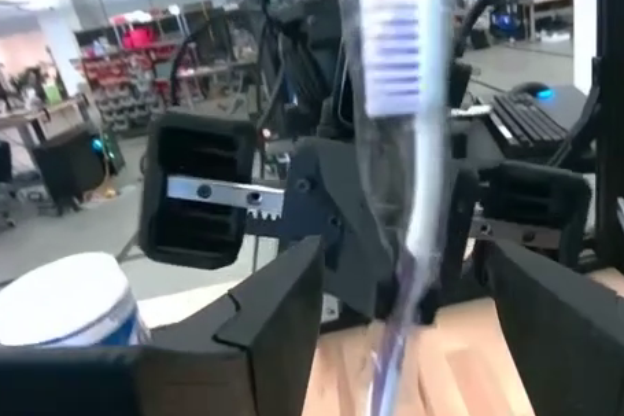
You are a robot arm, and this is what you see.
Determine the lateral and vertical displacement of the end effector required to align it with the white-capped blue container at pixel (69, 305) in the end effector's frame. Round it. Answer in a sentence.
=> For a straight-on approach to the white-capped blue container, shift the end effector 29 centimetres to the left and 19 centimetres down.
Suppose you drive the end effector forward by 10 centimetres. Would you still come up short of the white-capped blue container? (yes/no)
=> yes
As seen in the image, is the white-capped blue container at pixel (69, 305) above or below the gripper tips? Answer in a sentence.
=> In the image, the white-capped blue container at pixel (69, 305) is below the gripper tips.
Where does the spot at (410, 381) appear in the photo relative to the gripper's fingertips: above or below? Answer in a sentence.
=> The spot at (410, 381) appears below the gripper's fingertips in the photo.
